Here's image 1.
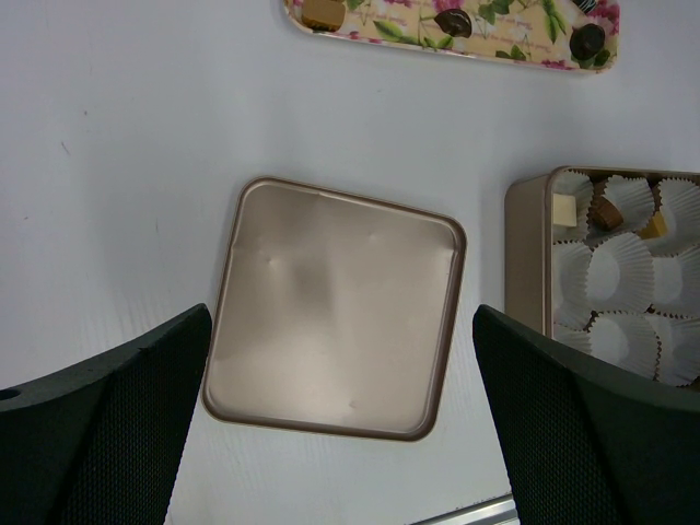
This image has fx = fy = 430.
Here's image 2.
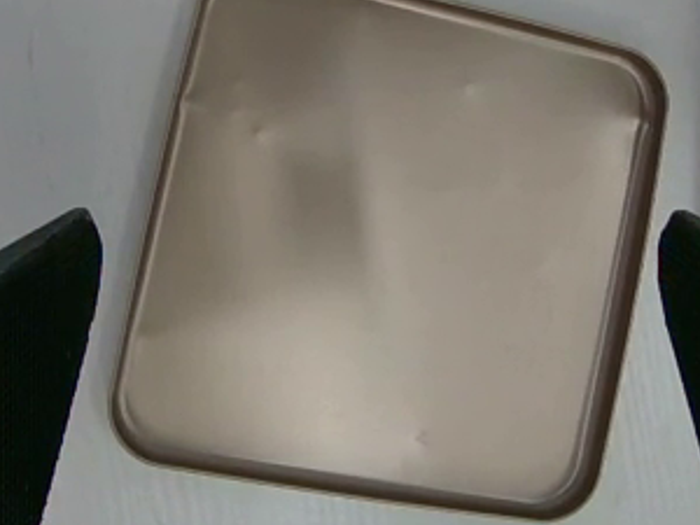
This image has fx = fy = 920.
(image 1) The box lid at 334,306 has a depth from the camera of 34 cm.
